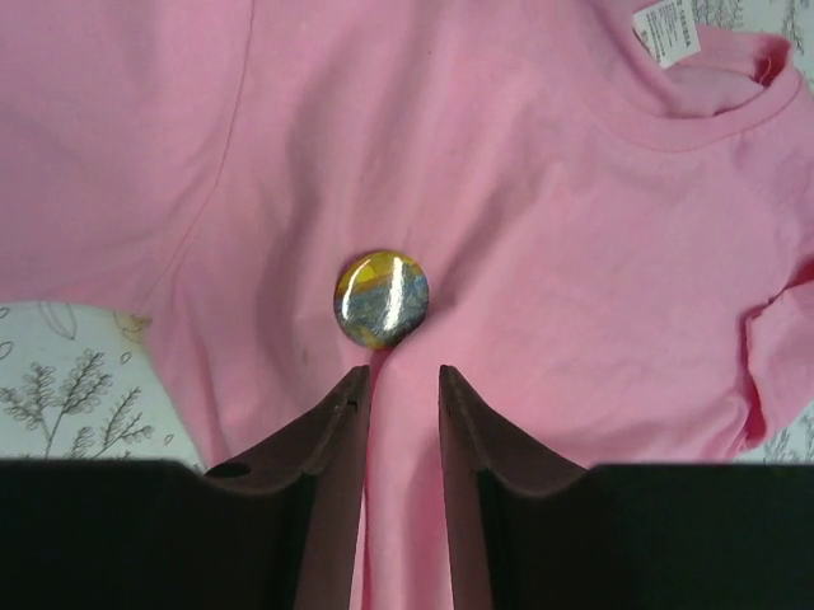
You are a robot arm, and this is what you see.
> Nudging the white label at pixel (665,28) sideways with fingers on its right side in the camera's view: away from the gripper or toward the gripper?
Toward the gripper
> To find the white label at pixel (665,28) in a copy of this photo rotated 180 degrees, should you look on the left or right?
Left
